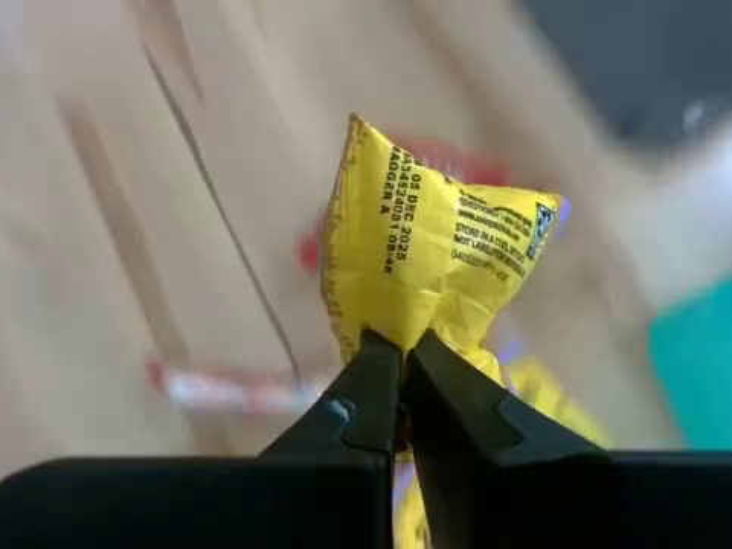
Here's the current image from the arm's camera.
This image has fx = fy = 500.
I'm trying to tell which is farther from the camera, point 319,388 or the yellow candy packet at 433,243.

point 319,388

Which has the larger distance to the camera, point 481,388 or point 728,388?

point 728,388

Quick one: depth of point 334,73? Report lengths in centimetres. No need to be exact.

24 cm

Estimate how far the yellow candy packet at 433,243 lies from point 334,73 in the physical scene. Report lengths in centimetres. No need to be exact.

16 cm

